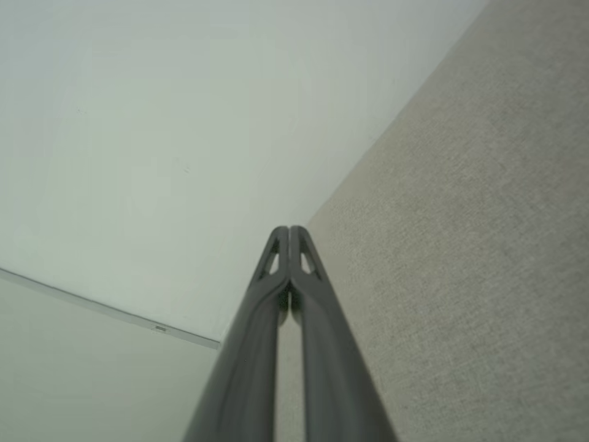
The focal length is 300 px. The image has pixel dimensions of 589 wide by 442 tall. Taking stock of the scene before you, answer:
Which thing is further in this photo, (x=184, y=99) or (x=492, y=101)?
(x=184, y=99)

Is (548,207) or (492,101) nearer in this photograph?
(548,207)

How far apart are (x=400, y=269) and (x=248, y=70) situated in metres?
0.466

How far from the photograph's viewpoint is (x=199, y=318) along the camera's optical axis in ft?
3.419

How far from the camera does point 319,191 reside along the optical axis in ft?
2.255

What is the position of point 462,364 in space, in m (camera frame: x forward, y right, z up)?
(0.177, 0.099, -0.085)

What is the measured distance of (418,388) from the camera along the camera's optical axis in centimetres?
19.6

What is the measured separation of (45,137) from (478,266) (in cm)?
84.2

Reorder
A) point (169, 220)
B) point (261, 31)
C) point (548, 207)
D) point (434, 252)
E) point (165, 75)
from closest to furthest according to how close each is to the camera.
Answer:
point (548, 207) < point (434, 252) < point (261, 31) < point (165, 75) < point (169, 220)

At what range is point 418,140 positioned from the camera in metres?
0.305

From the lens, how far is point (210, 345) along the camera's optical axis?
1.107 meters

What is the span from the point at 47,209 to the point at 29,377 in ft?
1.476

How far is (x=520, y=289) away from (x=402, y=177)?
0.160 meters

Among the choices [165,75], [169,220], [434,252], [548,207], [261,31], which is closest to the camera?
[548,207]

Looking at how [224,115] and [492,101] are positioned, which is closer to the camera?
[492,101]

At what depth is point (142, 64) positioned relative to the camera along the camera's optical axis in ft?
1.781

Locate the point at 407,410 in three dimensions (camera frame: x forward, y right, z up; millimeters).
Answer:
(197, 74, -125)

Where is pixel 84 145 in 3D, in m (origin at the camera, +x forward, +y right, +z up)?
(0.652, -0.475, 0.171)

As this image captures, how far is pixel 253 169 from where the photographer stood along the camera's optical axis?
0.668 meters

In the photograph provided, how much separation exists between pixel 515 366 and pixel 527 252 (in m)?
0.062

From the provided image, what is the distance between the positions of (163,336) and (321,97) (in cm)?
95.6

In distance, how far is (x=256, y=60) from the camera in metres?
0.533

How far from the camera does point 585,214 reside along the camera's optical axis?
15.0cm
